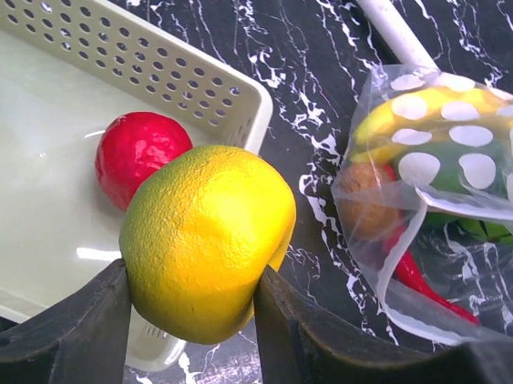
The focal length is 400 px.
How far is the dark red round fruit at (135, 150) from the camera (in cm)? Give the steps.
True size ≈ 6.7 cm
Endpoints: (99, 184), (169, 118)
Apparent size = √((169 − 99)² + (184 − 118)²) = 96 px
Depth = focal length × true size / apparent size = 400 × 6.7 / 96 = 27.9 cm
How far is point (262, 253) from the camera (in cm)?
12.4
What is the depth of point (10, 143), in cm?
30.4
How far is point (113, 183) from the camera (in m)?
0.27
